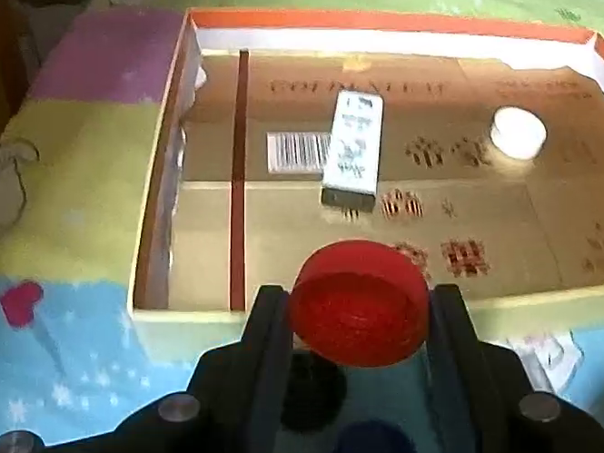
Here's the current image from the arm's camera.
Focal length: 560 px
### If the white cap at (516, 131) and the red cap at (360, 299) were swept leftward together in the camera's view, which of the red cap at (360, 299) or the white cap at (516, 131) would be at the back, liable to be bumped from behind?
the white cap

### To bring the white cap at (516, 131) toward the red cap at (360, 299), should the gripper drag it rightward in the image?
no

